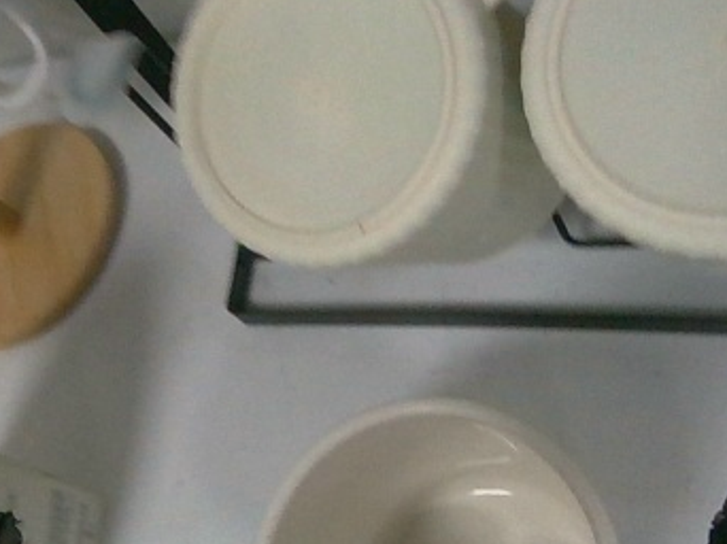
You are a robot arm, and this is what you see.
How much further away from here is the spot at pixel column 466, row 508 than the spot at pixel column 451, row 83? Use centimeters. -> 13.0 cm
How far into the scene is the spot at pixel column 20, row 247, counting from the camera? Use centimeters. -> 39.9 cm
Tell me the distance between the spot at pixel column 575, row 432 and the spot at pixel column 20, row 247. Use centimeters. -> 27.0 cm
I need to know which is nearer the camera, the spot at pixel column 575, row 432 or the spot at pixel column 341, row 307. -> the spot at pixel column 575, row 432
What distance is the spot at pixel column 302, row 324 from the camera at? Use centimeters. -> 33.9 cm
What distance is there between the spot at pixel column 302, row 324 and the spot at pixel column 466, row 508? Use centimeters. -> 9.7 cm
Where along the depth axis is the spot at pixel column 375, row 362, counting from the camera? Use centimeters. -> 32.4 cm
